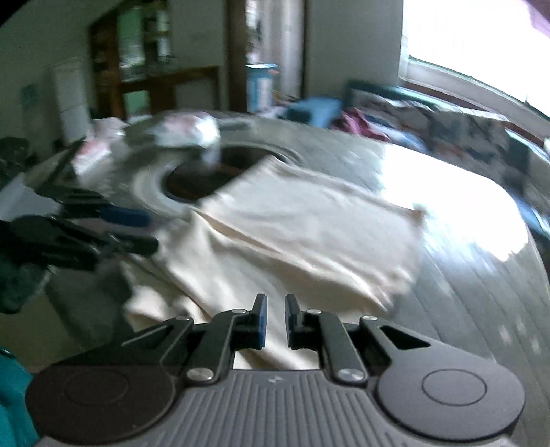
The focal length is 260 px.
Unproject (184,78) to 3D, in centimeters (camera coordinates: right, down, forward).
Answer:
(-87.8, -155.3, 201.4)

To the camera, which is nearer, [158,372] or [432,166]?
[158,372]

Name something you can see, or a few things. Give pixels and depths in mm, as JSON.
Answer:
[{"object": "garment", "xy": [292, 234], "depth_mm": 297}]

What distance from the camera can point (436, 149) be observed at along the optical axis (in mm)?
1430

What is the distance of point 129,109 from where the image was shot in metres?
3.233

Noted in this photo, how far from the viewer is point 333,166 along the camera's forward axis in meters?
0.454

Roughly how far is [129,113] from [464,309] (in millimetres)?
4512

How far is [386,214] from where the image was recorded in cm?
33.0

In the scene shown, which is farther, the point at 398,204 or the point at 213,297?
the point at 398,204

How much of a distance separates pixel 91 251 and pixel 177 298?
88 millimetres

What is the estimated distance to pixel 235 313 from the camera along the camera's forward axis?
0.103 meters

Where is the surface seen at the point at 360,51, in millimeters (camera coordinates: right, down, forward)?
(660, -1451, 1506)

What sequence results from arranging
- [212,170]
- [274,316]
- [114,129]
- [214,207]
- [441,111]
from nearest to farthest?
1. [274,316]
2. [214,207]
3. [212,170]
4. [114,129]
5. [441,111]

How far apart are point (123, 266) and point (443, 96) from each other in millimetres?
2454

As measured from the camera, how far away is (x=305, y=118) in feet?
4.196

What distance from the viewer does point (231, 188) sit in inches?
14.76

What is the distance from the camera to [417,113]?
1416 mm

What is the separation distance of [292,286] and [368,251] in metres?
0.105
